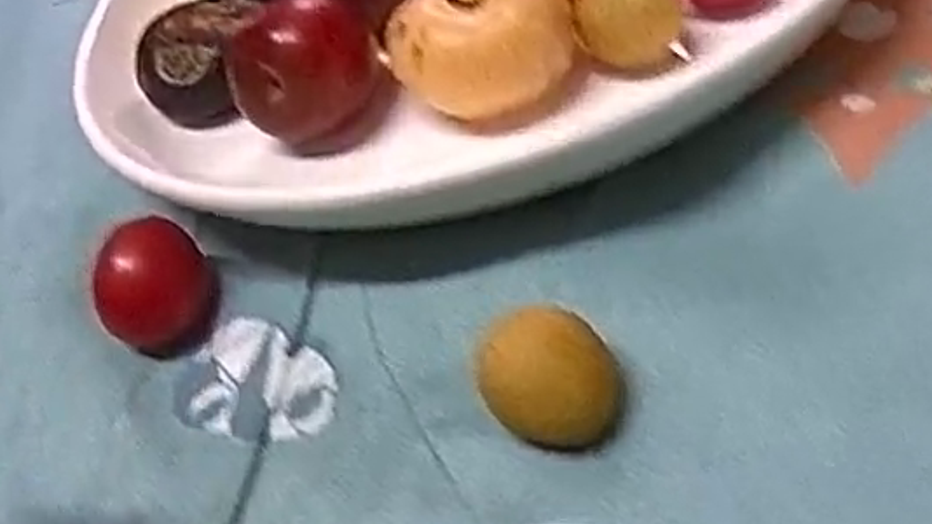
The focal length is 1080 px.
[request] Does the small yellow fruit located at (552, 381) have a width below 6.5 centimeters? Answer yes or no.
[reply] yes
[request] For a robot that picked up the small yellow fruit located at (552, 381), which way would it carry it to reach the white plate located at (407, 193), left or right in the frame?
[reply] left
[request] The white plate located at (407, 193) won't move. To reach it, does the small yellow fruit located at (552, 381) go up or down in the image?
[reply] up
